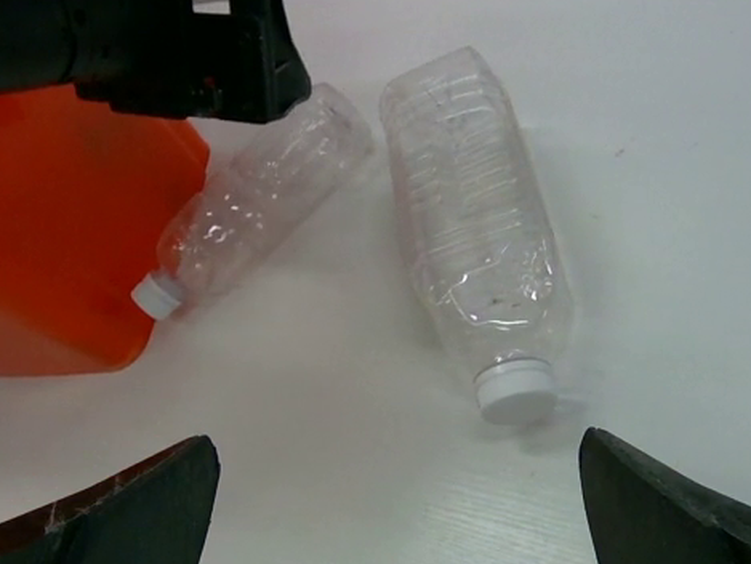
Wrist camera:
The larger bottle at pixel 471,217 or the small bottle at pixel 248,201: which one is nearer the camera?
the larger bottle
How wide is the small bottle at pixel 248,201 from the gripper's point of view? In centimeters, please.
6.8 centimeters
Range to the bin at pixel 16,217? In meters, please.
0.391 meters
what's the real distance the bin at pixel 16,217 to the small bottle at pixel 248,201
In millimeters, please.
146 millimeters
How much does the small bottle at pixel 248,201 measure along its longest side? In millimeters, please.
212 millimeters
